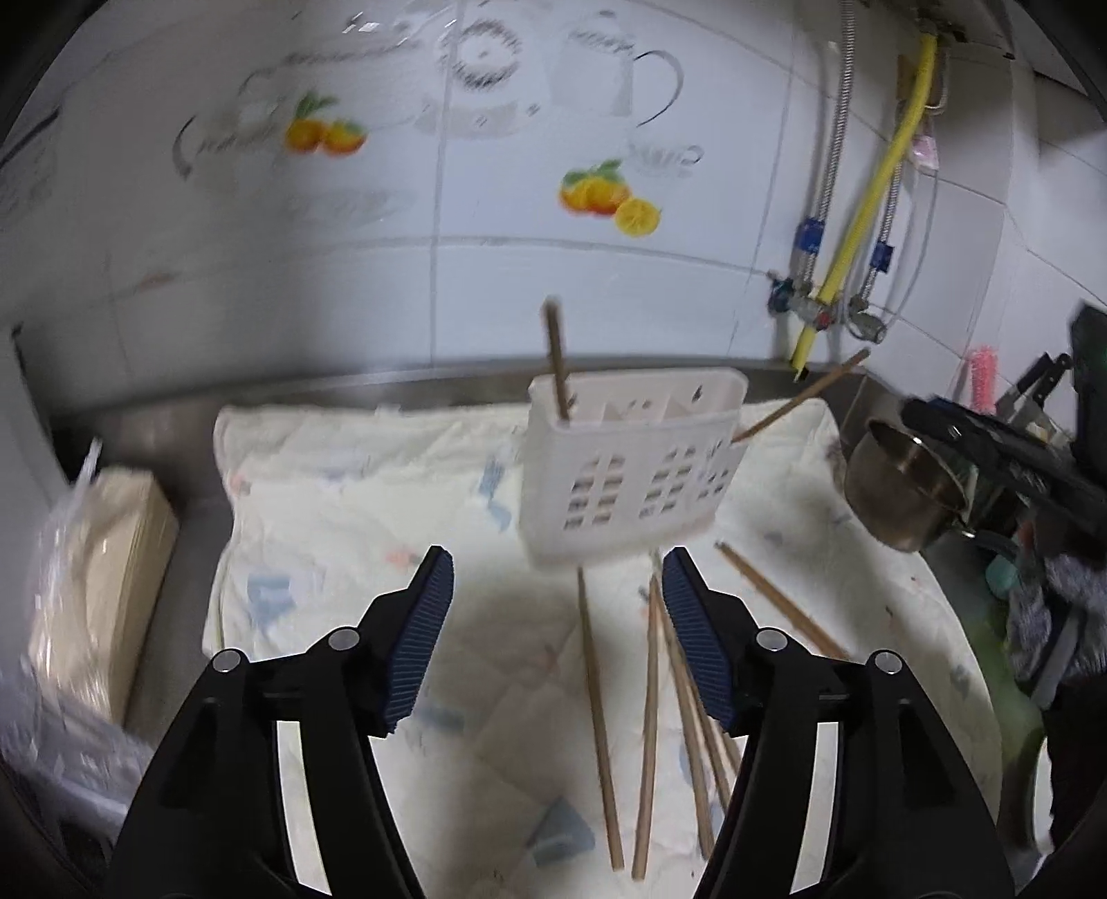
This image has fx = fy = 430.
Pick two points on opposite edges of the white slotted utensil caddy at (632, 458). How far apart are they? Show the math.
True size ≈ 14.9 cm
Opposite edges: (630, 371), (636, 550)
Size in the image = √((636 - 630)² + (550 - 371)²) = 179 px
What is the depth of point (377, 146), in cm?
24.1
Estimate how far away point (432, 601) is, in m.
0.096
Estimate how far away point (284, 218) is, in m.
0.248
